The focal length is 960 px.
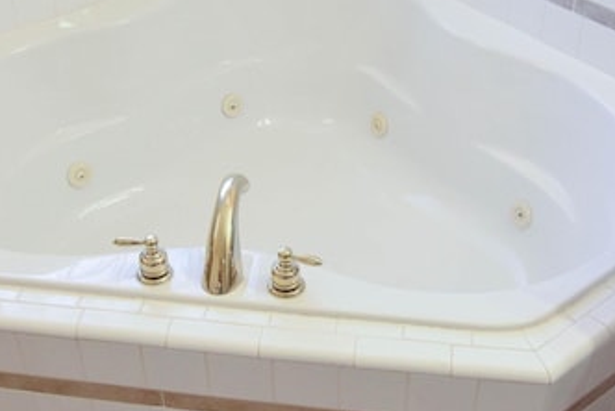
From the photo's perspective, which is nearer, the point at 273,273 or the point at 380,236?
the point at 273,273

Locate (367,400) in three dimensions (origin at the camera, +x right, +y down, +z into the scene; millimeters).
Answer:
(102, 331, 1646)

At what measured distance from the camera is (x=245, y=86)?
8.94ft

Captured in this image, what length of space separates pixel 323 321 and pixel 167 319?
0.27 meters

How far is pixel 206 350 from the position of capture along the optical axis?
1623mm

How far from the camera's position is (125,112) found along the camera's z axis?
2.55 meters

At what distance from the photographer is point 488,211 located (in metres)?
2.41

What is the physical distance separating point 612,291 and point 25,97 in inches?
57.6

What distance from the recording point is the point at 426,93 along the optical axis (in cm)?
252

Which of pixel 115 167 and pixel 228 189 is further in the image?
pixel 115 167

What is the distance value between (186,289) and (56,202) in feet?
2.88

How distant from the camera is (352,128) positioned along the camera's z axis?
2732mm

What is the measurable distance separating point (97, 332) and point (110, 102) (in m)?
1.02

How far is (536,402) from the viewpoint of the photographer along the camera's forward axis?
1603 millimetres

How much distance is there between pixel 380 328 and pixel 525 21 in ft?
3.46

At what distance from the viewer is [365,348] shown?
5.24 feet

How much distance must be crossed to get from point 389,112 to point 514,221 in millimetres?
496

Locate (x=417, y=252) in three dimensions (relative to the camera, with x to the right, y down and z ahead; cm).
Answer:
(27, 12, 239)

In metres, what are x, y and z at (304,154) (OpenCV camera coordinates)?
(-0.01, -0.14, 2.69)

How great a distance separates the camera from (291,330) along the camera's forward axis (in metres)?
1.63

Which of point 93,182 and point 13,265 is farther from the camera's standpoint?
point 93,182
